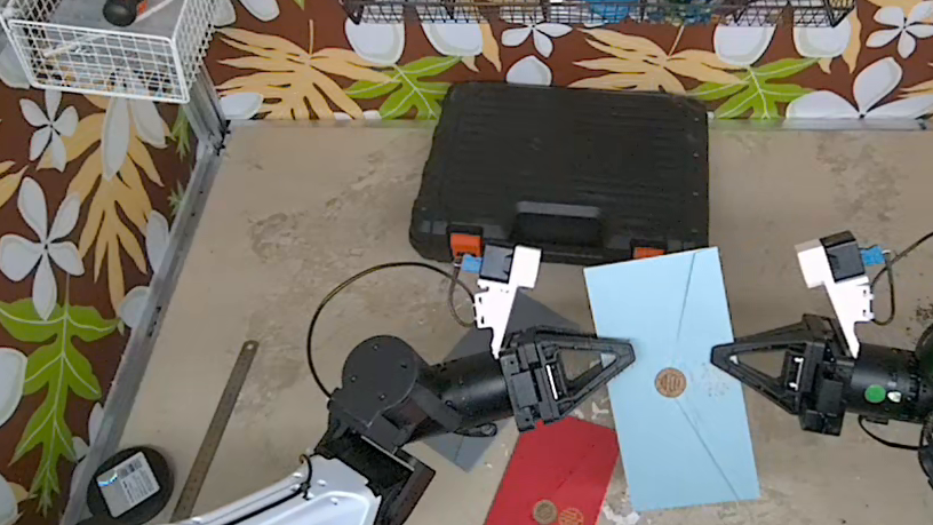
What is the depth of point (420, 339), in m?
1.017
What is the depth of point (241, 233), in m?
1.115
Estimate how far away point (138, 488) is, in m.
0.875
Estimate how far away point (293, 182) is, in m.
1.173
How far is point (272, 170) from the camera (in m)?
1.186
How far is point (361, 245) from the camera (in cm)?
109.9
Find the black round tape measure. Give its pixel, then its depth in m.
(129, 487), 0.875 m
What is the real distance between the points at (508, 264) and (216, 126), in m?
0.770
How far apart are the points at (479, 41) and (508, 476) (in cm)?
58.3
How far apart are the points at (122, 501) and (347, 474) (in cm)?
40.3
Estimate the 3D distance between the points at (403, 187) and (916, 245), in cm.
71.9
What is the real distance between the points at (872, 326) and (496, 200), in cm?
51.8
